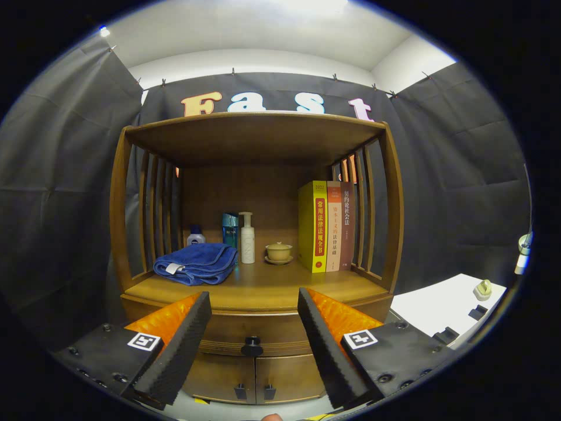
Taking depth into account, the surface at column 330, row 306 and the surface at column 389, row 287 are 11.7 inches apart.
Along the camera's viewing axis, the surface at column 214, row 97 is 40.2 inches out.
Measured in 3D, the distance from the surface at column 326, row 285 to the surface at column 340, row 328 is 13.4 inches.
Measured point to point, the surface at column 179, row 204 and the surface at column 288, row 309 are 20.5 inches apart.
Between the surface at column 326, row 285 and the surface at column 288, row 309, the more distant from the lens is the surface at column 326, row 285.
